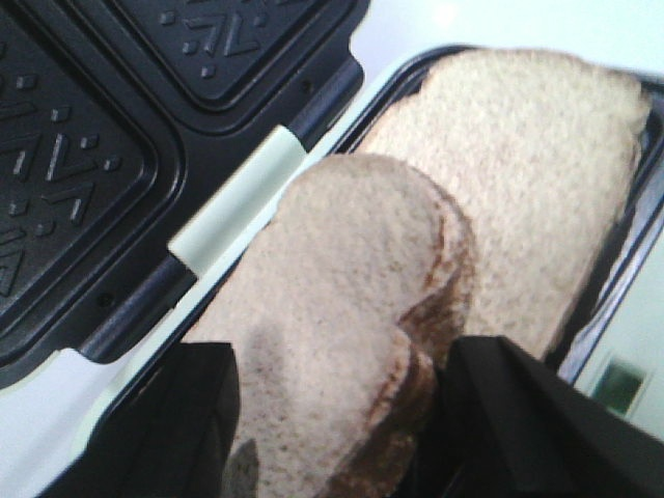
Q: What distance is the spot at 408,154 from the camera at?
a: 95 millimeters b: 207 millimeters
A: b
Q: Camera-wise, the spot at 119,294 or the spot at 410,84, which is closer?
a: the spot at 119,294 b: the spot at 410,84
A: a
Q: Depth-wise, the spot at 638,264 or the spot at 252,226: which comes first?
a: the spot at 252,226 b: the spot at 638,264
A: b
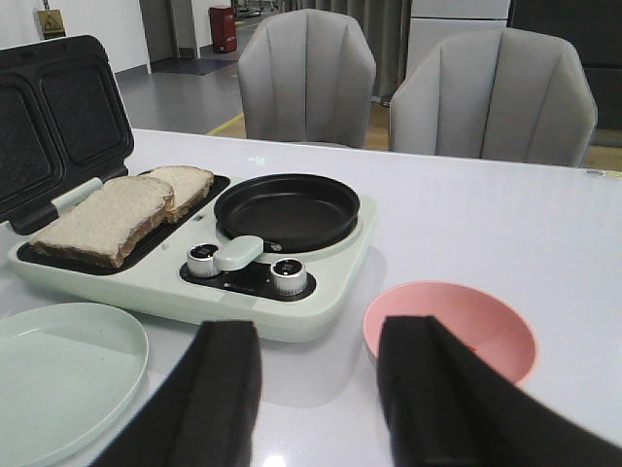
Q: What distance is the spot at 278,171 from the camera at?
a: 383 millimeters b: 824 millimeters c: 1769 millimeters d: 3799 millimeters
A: b
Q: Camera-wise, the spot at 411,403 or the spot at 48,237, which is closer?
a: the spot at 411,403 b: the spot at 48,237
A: a
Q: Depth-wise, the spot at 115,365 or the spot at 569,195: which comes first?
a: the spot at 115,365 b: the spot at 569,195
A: a
